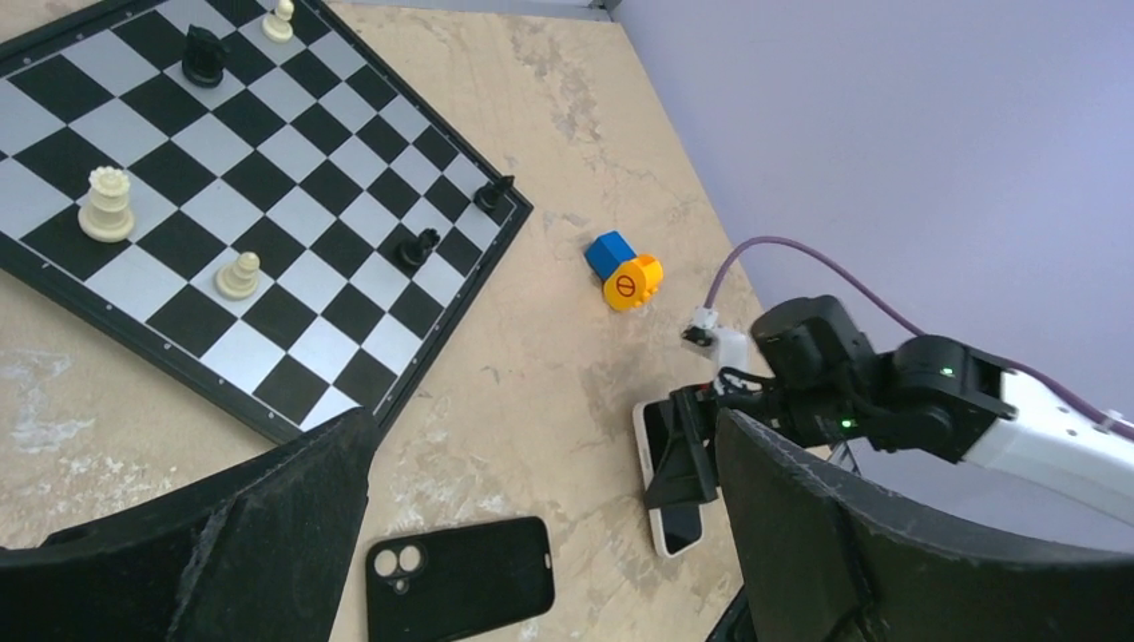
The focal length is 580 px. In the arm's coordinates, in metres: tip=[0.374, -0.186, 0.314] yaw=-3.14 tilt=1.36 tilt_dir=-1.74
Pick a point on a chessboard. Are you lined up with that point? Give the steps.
Chessboard: pixel (297, 166)
Spot straight below the gripper: (269, 529)
Offset right in the image ≈ -0.043 m (measured in the arm's xy plane; from this camera angle, the point appears right of the landing spot)
Offset up in the image ≈ 0.249 m
Image right, in the arm's axes = (cos(yaw), sin(yaw)) = (cos(-3.14), sin(-3.14)) = (-1.000, -0.002)
Image up, in the arm's axes = (-sin(yaw), cos(yaw)) = (0.002, -1.000)
Move = offset right × image right + offset up × image up = -0.043 × (-1.000, -0.002) + 0.249 × (0.002, -1.000) = (0.043, -0.249) m
Target = tip + move = (0.374, -0.186) + (0.043, -0.249) = (0.417, -0.435) m
Distance to move = √(0.043² + (-0.249)²) = 0.253 m
Lined up (within 0.02 m)? 0.253 ≥ 0.02, so no
